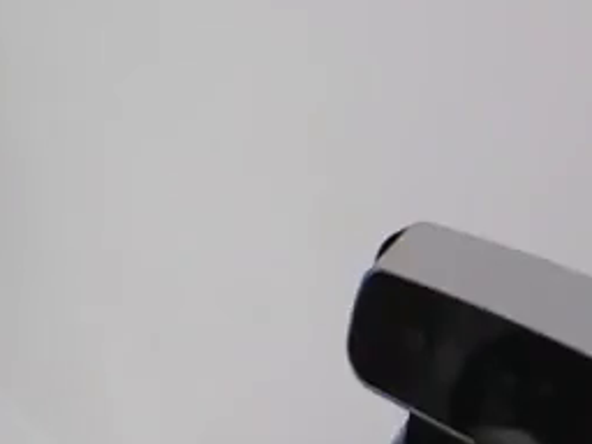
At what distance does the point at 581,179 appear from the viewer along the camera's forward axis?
0.482 meters

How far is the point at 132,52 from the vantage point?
1.750 feet

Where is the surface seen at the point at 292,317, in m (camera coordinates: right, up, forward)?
(-0.002, -0.045, 0.542)

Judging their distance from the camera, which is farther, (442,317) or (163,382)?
(163,382)

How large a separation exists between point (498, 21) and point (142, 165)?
0.180 m

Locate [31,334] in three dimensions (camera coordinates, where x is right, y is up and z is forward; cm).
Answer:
(-13.8, -5.9, 59.0)

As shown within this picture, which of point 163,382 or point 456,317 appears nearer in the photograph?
point 456,317

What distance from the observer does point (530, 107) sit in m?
0.486

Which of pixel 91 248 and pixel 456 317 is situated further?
pixel 91 248

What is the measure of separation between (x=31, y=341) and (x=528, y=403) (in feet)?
1.424

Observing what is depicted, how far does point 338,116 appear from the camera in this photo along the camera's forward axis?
514 mm

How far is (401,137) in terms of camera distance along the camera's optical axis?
0.506 metres

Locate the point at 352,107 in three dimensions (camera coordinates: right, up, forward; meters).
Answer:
(0.025, 0.051, 0.510)

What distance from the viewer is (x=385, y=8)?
0.495m

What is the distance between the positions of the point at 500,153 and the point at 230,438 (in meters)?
0.194

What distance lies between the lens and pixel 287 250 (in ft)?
1.760

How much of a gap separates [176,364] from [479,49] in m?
0.214

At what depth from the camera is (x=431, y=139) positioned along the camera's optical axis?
501 millimetres

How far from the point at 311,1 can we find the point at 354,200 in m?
0.091

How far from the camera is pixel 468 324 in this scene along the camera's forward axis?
7.92 inches

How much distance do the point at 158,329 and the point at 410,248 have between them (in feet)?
1.225
